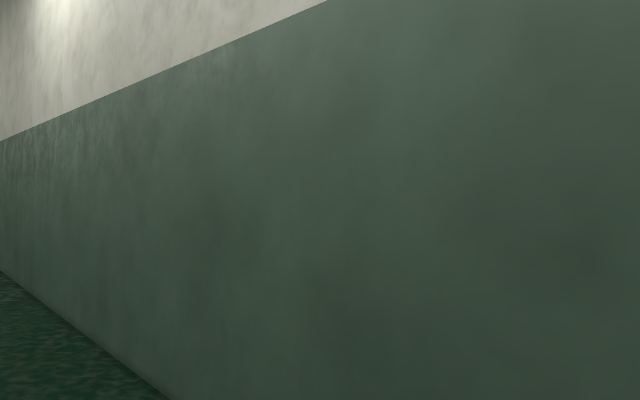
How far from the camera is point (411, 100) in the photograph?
2.985 feet

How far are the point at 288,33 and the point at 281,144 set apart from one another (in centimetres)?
26.8

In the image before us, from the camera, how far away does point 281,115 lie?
3.985 ft

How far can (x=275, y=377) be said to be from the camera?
1.19 metres

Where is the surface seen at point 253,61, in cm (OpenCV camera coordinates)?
(-17.6, -36.6, 132.0)

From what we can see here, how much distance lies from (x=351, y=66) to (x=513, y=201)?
45.6 cm

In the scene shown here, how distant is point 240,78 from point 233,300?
60.3cm

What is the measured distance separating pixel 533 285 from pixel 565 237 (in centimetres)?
8.4

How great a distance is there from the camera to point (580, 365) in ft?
2.20

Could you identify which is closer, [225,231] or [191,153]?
[225,231]

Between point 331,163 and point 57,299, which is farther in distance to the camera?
point 57,299

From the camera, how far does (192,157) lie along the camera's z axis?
61.69 inches

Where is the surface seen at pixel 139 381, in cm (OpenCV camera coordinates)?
(-63.8, 64.1, 176.7)

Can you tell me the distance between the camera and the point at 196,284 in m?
1.51

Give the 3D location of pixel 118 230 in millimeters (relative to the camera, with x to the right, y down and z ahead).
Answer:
(-825, 125, 2047)

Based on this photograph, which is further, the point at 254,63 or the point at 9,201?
the point at 9,201

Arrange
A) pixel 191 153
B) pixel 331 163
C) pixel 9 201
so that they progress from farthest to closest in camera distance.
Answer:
1. pixel 9 201
2. pixel 191 153
3. pixel 331 163

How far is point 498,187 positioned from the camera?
772 millimetres

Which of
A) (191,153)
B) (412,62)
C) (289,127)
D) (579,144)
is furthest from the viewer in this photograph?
(191,153)

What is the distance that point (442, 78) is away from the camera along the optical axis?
860 millimetres

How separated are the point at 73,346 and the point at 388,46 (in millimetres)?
1915

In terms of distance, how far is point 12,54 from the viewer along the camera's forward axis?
413.6cm

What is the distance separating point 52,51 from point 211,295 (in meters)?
2.41
